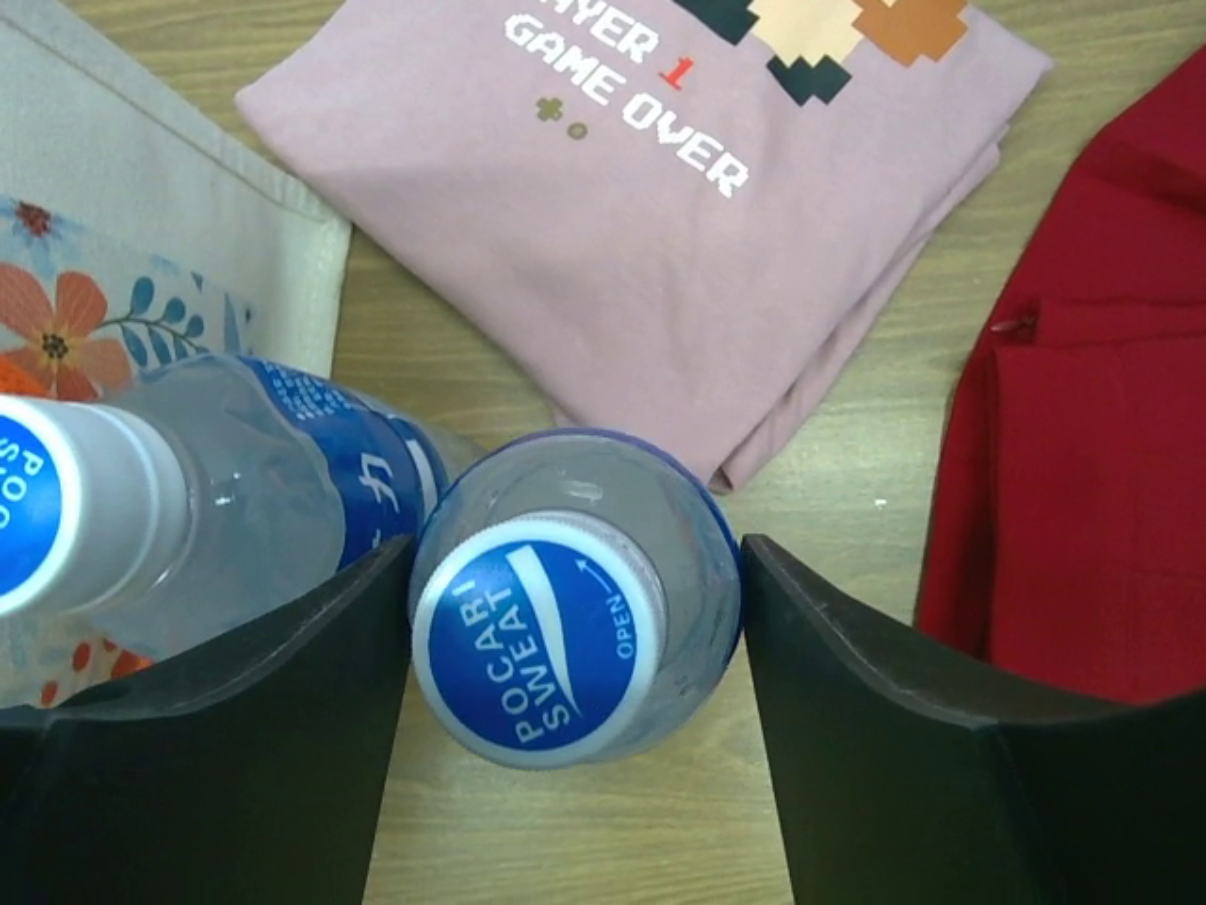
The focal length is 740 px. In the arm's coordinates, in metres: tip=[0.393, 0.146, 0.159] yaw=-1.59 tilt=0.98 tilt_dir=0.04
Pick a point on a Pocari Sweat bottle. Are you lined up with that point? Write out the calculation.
Pocari Sweat bottle: at (575, 589)
Going straight down, the gripper lands at: (577, 554)
Error right in the picture ≈ 0.006 m
Error up in the picture ≈ -0.004 m
Picture right, in the arm's axes = (cos(yaw), sin(yaw)) = (cos(-1.59), sin(-1.59)) = (-0.019, -1.000)
Picture up, in the arm's axes = (-sin(yaw), cos(yaw)) = (1.000, -0.019)
Move = error right × picture right + error up × picture up = 0.006 × (-0.019, -1.000) + (-0.004) × (1.000, -0.019) = (-0.004, -0.006) m
Goal = tip + move = (0.393, 0.146) + (-0.004, -0.006) = (0.389, 0.140) m
Length of the move = √((-0.004)² + (-0.006)²) = 0.007 m
Lined up (within 0.02 m)? 0.007 < 0.02, so yes
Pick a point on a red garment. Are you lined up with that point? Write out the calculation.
Red garment: at (1065, 557)
Going straight down, the gripper lands at: (577, 554)
Error right in the picture ≈ 0.152 m
Error up in the picture ≈ -0.005 m
Picture right, in the arm's axes = (cos(yaw), sin(yaw)) = (cos(-1.59), sin(-1.59)) = (-0.019, -1.000)
Picture up, in the arm's axes = (-sin(yaw), cos(yaw)) = (1.000, -0.019)
Move = error right × picture right + error up × picture up = 0.152 × (-0.019, -1.000) + (-0.005) × (1.000, -0.019) = (-0.008, -0.152) m
Goal = tip + move = (0.393, 0.146) + (-0.008, -0.152) = (0.385, -0.006) m
Length of the move = √((-0.008)² + (-0.152)²) = 0.152 m
Lined up (within 0.02 m)? 0.152 ≥ 0.02, so no
